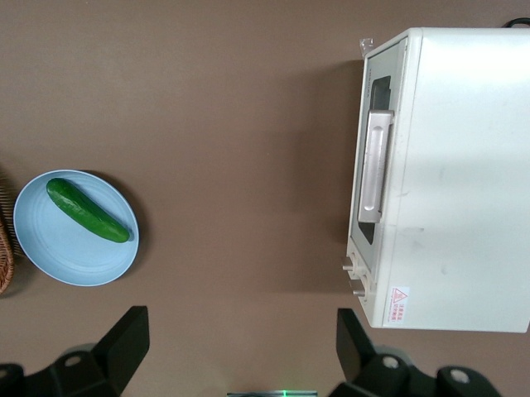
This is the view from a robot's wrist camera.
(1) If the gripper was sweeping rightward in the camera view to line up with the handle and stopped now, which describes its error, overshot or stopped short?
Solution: stopped short
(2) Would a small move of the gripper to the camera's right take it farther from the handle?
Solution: no
